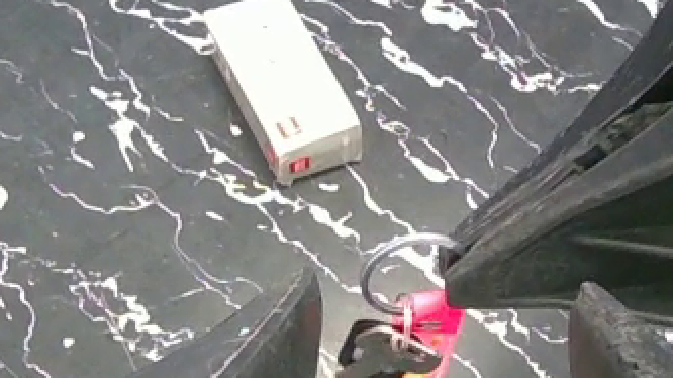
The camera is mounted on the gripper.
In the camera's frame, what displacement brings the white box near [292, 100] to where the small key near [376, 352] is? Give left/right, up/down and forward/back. 7.1cm to the right, 10.2cm down and 23.6cm back
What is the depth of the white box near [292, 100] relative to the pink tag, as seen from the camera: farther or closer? Farther
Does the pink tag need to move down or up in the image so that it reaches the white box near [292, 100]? Up
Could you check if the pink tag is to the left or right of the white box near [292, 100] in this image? Right
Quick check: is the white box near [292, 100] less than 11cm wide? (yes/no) Yes
